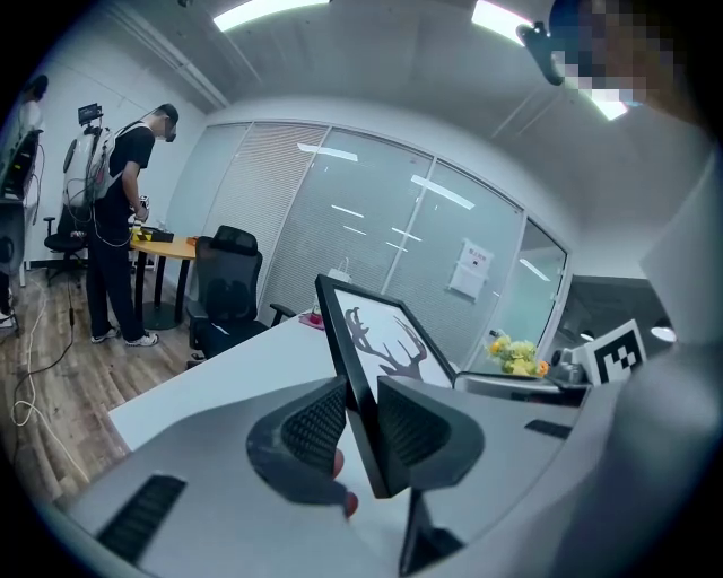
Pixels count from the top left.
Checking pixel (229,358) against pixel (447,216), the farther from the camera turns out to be pixel (447,216).
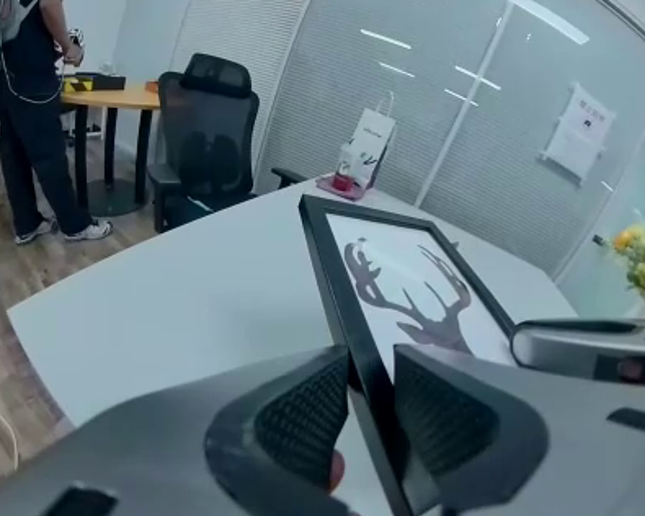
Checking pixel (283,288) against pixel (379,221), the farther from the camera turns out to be pixel (283,288).
